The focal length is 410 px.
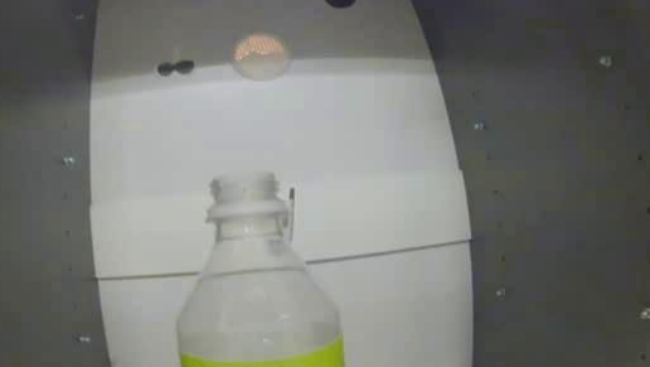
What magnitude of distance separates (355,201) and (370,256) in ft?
0.198

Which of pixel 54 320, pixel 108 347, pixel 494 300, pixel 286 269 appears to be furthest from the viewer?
pixel 494 300

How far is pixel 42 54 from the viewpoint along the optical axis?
246mm

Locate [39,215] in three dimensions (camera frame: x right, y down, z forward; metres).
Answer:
(-0.199, 0.023, 0.232)

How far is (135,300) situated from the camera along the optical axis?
0.320 meters

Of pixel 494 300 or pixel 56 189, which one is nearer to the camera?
pixel 56 189

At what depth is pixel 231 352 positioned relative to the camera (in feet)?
0.378

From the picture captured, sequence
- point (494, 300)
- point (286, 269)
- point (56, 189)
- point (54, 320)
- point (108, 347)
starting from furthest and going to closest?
point (494, 300) → point (108, 347) → point (56, 189) → point (54, 320) → point (286, 269)

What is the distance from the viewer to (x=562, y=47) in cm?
23.3

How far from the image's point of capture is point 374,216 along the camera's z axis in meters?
0.379

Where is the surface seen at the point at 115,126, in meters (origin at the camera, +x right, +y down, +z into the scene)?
(-0.200, -0.066, 0.349)

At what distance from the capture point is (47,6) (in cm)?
24.9

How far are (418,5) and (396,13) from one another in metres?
0.030

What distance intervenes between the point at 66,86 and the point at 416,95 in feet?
1.137

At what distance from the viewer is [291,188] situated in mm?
369

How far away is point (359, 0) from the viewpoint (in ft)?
1.430

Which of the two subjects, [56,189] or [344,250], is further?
[344,250]

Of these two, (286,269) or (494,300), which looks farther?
(494,300)

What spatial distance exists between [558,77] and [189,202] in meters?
0.327

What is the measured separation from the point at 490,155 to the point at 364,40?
7.64 inches

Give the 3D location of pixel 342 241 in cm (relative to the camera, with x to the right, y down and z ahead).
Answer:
(1.7, 6.0, 36.8)

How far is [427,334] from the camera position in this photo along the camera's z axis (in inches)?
14.52

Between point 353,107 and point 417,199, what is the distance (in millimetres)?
120
